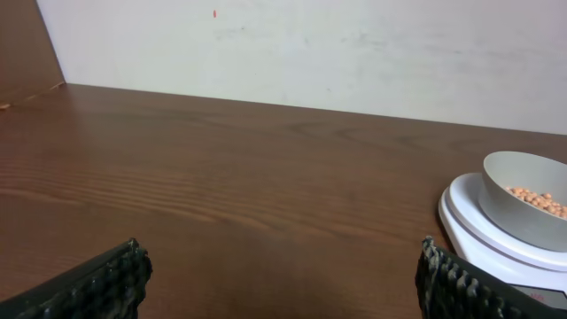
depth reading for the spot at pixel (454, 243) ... 29.9 cm
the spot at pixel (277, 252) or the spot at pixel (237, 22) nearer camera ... The spot at pixel (277, 252)
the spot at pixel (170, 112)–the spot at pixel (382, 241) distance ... 42.5 cm
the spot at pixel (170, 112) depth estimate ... 53.2 cm
